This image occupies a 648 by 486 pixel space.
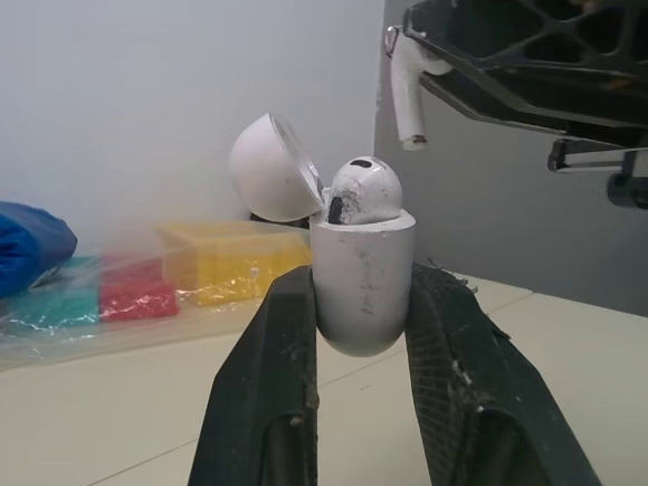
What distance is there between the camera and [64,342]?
0.358 m

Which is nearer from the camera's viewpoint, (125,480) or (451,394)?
(451,394)

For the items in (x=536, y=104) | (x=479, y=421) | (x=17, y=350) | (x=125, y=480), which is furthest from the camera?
(x=17, y=350)

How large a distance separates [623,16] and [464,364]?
6.4cm

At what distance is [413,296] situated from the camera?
0.273ft

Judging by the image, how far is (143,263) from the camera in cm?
48.6

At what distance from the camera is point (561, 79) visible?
0.245 feet

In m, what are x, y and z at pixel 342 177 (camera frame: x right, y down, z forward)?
(0.003, -0.013, 0.082)

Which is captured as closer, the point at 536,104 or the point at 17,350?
the point at 536,104

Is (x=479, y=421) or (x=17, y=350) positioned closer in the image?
(x=479, y=421)

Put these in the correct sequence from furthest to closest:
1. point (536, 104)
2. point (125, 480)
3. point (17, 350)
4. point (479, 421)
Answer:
point (17, 350), point (125, 480), point (536, 104), point (479, 421)

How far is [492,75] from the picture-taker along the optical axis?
2.96 inches

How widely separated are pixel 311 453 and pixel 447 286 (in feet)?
0.124

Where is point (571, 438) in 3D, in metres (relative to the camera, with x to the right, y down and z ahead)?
(0.033, 0.026, 0.056)

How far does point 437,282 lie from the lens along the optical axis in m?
0.081

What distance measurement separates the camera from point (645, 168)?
0.096 meters

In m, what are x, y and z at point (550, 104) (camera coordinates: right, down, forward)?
(0.042, -0.026, 0.078)

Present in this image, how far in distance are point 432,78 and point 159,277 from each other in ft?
1.434

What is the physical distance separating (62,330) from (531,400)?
41.9 centimetres

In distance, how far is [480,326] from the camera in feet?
0.224

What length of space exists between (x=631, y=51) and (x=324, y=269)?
0.066 meters

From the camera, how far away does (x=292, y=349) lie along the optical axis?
66 millimetres
